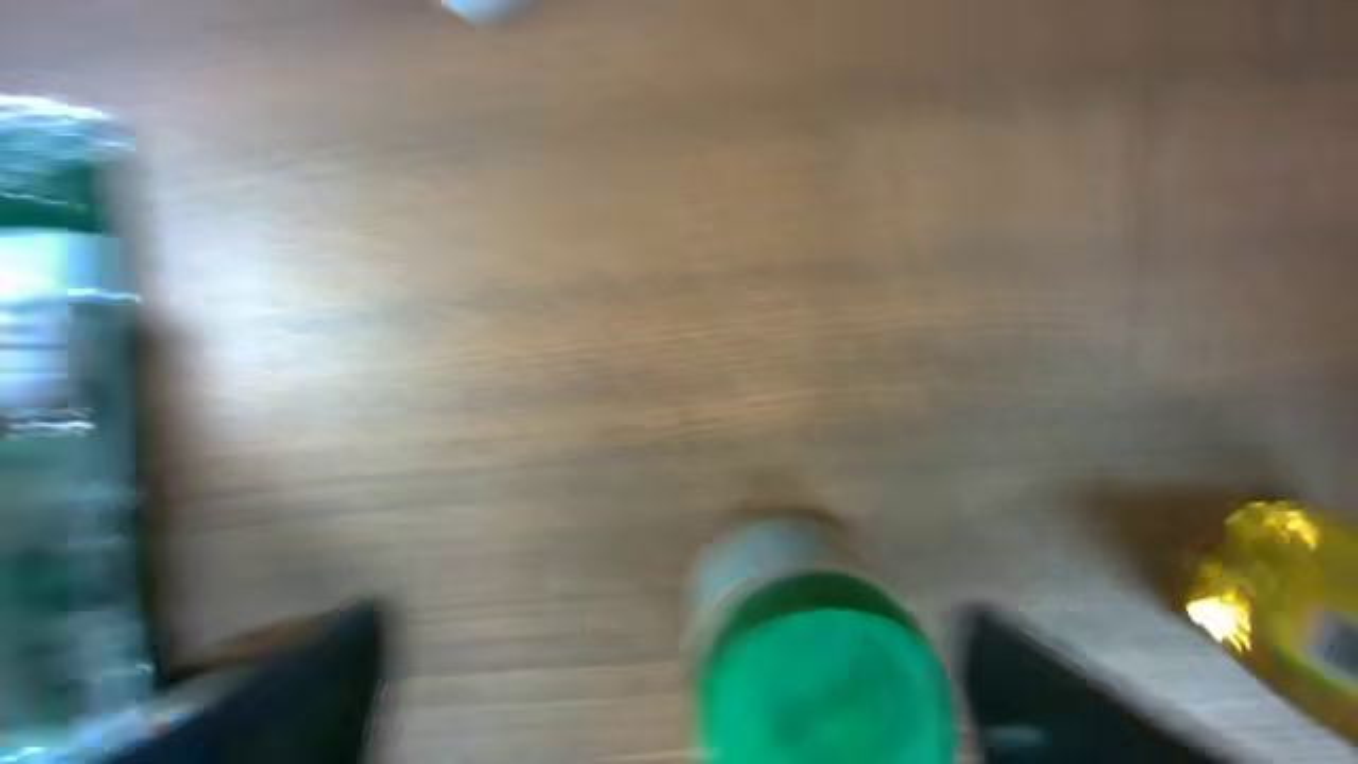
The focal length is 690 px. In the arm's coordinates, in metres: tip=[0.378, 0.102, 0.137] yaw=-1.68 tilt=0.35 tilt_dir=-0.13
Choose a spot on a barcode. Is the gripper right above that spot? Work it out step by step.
Barcode: pixel (1337, 633)
Where the gripper would land: (671, 447)
Error right in the picture ≈ 0.185 m
Error up in the picture ≈ -0.041 m
Picture right, in the arm's axes = (cos(yaw), sin(yaw)) = (cos(-1.68), sin(-1.68)) = (-0.109, -0.994)
Picture up, in the arm's axes = (-sin(yaw), cos(yaw)) = (0.994, -0.109)
Move = error right × picture right + error up × picture up = 0.185 × (-0.109, -0.994) + (-0.041) × (0.994, -0.109) = (-0.061, -0.179) m
Target = tip + move = (0.378, 0.102) + (-0.061, -0.179) = (0.317, -0.077) m
Length of the move = √((-0.061)² + (-0.179)²) = 0.189 m
Lined up (within 0.02 m)? 0.189 ≥ 0.02, so no
